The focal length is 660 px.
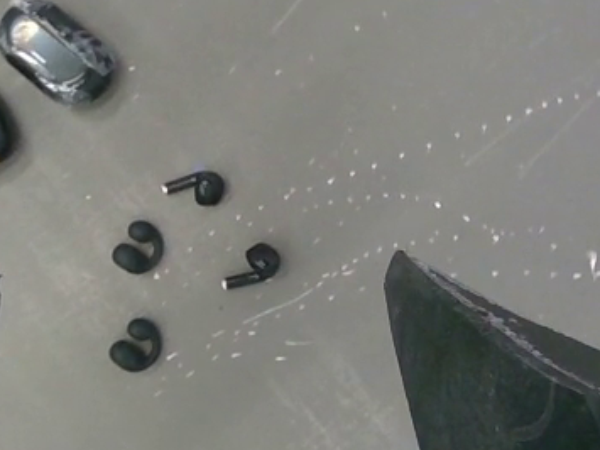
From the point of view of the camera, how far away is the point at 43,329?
13.10 inches

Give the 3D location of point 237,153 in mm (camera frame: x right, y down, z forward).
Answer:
(-33, -38, 345)

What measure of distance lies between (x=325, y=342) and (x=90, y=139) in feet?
0.529

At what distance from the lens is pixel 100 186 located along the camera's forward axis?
339mm

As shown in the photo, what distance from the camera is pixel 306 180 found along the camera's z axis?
0.347m

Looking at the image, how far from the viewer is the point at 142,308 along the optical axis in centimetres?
33.7

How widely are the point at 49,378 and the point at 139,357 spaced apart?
1.98 inches

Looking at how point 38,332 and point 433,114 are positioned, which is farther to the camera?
point 433,114

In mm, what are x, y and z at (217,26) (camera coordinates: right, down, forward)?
(-44, -107, 348)

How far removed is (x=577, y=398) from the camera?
83mm

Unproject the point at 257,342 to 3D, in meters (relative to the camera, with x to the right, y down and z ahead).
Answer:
(-0.022, 0.059, 0.341)

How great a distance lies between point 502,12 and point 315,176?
13.2 cm

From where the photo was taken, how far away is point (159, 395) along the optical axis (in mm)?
336

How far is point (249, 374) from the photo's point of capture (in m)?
0.339

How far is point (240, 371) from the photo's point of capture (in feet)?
1.113

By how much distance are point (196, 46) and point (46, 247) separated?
0.438ft

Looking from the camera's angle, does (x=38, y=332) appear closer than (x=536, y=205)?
Yes

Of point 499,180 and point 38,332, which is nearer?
point 38,332

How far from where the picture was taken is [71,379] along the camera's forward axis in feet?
1.091

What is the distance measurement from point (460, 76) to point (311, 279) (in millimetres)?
131

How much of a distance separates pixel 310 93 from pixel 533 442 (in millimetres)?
276
